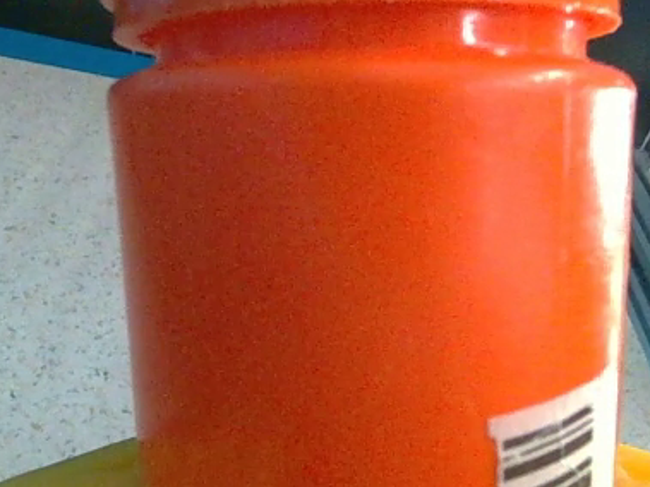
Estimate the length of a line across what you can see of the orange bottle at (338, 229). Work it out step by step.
True span ≈ 4.4 cm
Edges: (122, 229), (626, 229)
Span in the image = 626 - 122 = 504 px
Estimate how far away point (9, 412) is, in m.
0.335
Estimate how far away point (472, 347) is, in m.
0.051
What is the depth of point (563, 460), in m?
0.056
